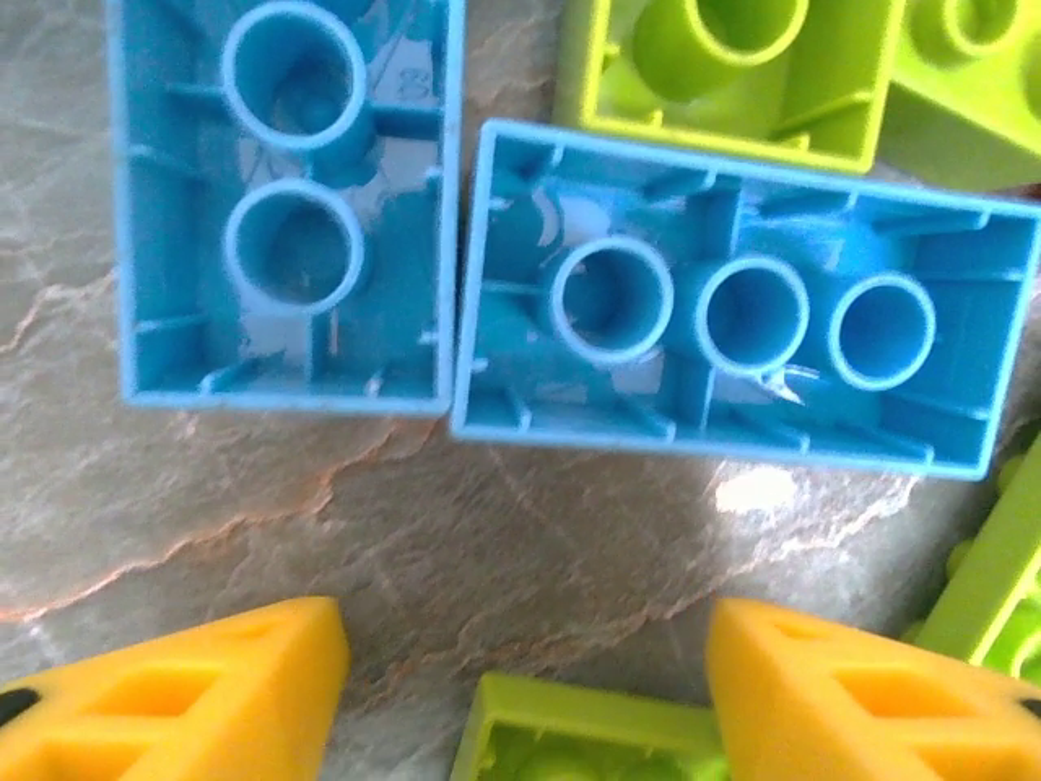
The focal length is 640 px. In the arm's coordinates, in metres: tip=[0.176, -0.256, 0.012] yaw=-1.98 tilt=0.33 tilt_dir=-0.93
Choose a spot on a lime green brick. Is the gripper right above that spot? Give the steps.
Lime green brick: pixel (586, 741)
Going straight down, the gripper lands at: (517, 618)
Gap right in the picture ≈ 0.008 m
Gap up in the picture ≈ -0.014 m
Picture right, in the arm's axes = (cos(yaw), sin(yaw)) = (cos(-1.98), sin(-1.98)) = (-0.398, -0.917)
Picture up, in the arm's axes = (-sin(yaw), cos(yaw)) = (0.917, -0.398)
Move = gap right × picture right + gap up × picture up = 0.008 × (-0.398, -0.917) + (-0.014) × (0.917, -0.398) = (-0.016, -0.002) m
New position = tip + move = (0.176, -0.256) + (-0.016, -0.002) = (0.160, -0.258) m
Length of the move = √((-0.016)² + (-0.002)²) = 0.016 m
Lined up (within 0.02 m)? 0.016 < 0.02, so yes
